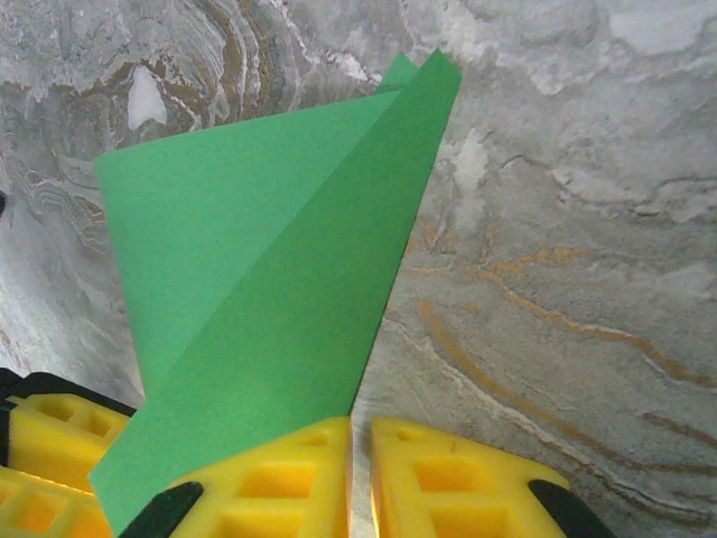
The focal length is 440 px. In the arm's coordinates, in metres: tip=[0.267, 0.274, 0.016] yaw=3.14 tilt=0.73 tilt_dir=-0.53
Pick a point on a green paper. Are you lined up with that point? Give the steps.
Green paper: pixel (260, 232)
Spot straight below the gripper: (370, 431)
Offset right in the picture ≈ -0.025 m
Offset up in the picture ≈ 0.044 m
Picture right, in the arm's axes = (cos(yaw), sin(yaw)) = (cos(3.14), sin(3.14)) = (-1.000, 0.002)
Picture up, in the arm's axes = (-sin(yaw), cos(yaw)) = (-0.002, -1.000)
Move = offset right * picture right + offset up * picture up = -0.025 * (-1.000, 0.002) + 0.044 * (-0.002, -1.000) = (0.025, -0.044) m
Goal = tip + move = (0.267, 0.274) + (0.025, -0.044) = (0.292, 0.230) m
Length of the move = sqrt(0.025^2 + (-0.044)^2) = 0.051 m
Lined up (within 0.02 m)? 0.051 >= 0.02, so no
